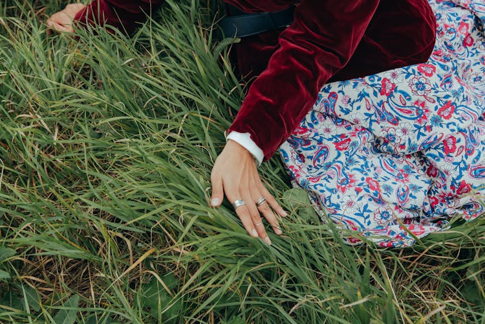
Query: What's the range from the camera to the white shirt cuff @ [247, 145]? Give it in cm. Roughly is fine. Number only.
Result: 103
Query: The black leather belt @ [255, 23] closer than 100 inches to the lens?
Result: Yep.
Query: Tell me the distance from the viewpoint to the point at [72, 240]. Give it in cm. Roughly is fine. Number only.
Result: 106
